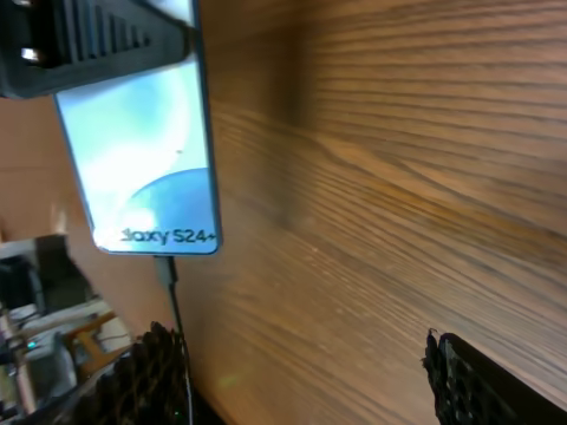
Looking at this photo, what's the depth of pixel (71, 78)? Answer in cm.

~17.4 cm.

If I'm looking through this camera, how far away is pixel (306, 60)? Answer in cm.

~25.4 cm.

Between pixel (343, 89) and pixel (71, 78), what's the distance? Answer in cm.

~14.6 cm.

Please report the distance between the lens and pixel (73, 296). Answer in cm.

~338.0 cm.

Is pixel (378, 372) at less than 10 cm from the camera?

No.

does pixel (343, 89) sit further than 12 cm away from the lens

Yes.

